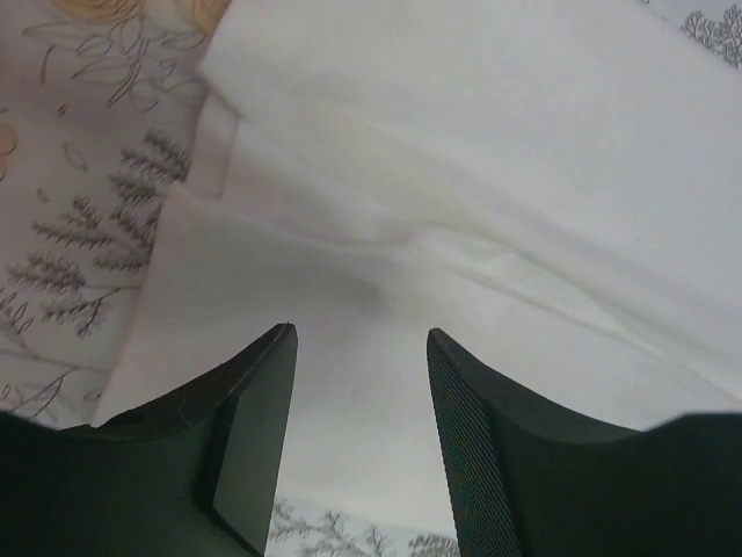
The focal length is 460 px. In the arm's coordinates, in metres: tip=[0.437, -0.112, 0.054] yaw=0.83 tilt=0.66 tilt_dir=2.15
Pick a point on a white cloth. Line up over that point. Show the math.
White cloth: at (501, 173)
Spot straight below the gripper: (342, 308)
Error right in the image ≈ 0.061 m
Error up in the image ≈ 0.053 m
Image right, in the arm's axes = (cos(yaw), sin(yaw)) = (cos(0.83), sin(0.83)) = (0.675, 0.738)
Image up, in the arm's axes = (-sin(yaw), cos(yaw)) = (-0.738, 0.675)
Move = error right * image right + error up * image up = 0.061 * (0.675, 0.738) + 0.053 * (-0.738, 0.675) = (0.002, 0.081) m
Target = tip + move = (0.437, -0.112) + (0.002, 0.081) = (0.439, -0.031) m
Length of the move = sqrt(0.002^2 + 0.081^2) = 0.081 m
Already lined up (within 0.02 m)? 0.081 >= 0.02, so no
